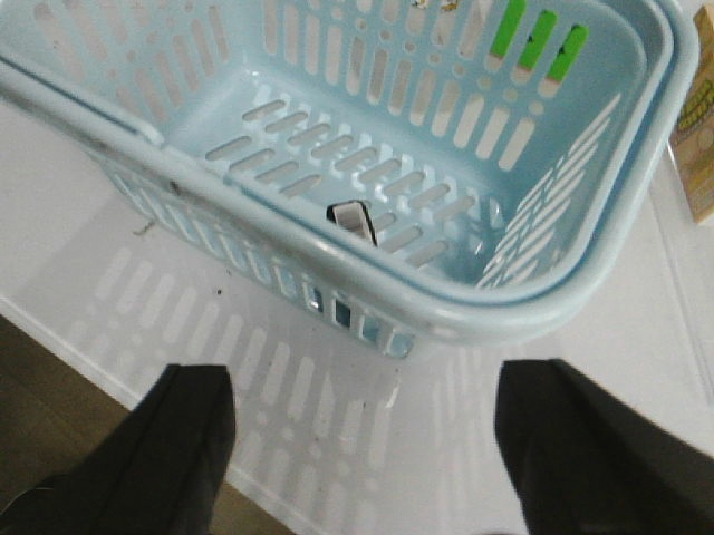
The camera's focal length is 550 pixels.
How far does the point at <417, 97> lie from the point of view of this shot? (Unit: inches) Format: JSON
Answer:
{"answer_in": 15.8}
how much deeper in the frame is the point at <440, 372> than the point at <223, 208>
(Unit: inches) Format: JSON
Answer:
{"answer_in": 6.6}
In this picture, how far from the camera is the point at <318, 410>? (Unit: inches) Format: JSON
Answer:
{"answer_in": 13.9}
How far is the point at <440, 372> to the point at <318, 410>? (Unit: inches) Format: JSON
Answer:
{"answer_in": 3.3}
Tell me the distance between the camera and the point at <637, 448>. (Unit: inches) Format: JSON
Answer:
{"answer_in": 3.1}
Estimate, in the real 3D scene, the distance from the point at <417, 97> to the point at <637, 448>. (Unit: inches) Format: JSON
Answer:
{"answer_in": 13.9}
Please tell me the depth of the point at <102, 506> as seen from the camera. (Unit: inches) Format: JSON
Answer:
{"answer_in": 2.9}
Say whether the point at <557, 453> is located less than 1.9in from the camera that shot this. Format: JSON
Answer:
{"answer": false}
